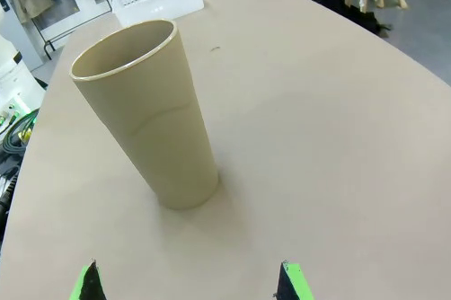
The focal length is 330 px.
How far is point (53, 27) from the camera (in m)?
3.494
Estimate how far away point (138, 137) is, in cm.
23.6
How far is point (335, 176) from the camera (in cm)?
28.4
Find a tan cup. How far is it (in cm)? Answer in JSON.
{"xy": [134, 78], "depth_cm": 19.8}
